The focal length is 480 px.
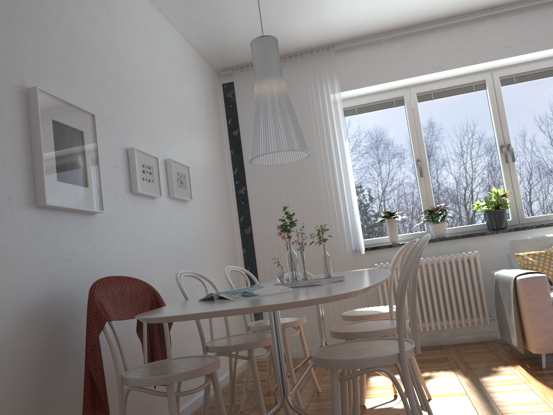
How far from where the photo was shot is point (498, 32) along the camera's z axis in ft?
14.2

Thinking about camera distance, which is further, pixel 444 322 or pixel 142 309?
pixel 444 322

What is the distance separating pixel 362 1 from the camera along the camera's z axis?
3.89m

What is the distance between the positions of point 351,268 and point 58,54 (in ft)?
9.78

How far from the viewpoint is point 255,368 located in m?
2.37

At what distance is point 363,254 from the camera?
4.37m

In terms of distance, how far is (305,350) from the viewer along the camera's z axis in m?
3.24

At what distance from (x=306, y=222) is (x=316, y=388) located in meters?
1.69

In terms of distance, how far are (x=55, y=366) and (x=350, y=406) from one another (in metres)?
1.48

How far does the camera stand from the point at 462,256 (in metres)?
4.09

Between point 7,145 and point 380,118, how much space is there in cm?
361

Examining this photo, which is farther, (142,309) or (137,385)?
(142,309)

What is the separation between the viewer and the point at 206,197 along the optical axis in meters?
4.03

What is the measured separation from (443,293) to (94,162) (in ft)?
10.4

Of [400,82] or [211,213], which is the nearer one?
[211,213]

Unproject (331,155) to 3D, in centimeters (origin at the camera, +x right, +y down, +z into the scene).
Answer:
(52, -57, 451)

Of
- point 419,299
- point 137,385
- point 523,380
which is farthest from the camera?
point 419,299

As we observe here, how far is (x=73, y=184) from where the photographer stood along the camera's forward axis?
223 cm

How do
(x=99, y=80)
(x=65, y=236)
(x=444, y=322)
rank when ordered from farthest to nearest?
(x=444, y=322), (x=99, y=80), (x=65, y=236)

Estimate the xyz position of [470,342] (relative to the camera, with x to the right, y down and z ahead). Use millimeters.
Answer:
(1687, 1101, 4172)

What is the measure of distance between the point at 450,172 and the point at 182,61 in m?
2.66

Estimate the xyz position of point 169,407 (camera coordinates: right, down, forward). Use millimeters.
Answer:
(-407, 726, 1819)

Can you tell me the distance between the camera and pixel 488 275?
165 inches
